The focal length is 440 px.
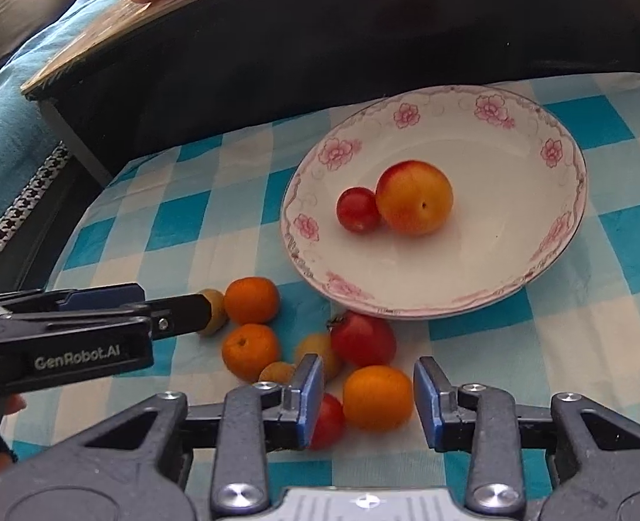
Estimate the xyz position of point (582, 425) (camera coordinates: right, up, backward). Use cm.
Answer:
(5.0, -3.2, -6.9)

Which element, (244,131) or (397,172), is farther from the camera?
(244,131)

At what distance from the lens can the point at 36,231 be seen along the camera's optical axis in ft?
1.485

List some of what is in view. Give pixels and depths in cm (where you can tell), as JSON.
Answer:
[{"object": "small red fruit", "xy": [326, 421]}, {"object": "dark table", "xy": [363, 10], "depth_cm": 28.2}, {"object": "flowered plate", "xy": [567, 185], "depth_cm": 20.8}, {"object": "small yellow fruit", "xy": [316, 348]}, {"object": "larger red-yellow peach", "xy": [415, 197], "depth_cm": 23.0}, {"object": "yellow-green fruit", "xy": [215, 311]}]

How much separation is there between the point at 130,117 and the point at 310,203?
10.21 inches

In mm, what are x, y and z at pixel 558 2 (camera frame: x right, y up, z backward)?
(165, 188, -238)

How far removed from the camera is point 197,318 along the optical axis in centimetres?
22.6

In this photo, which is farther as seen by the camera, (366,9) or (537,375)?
(366,9)

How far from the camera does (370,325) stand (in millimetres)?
206

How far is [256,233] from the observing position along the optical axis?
0.318 metres

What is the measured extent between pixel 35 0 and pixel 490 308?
56.36 inches

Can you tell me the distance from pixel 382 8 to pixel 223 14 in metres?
0.122

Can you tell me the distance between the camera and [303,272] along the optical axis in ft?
0.765

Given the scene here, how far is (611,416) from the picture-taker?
0.230 ft

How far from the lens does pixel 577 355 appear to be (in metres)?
0.181

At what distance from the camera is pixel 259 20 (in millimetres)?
301

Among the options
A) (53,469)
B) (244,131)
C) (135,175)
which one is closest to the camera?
(53,469)

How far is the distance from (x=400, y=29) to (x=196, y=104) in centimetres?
20.3
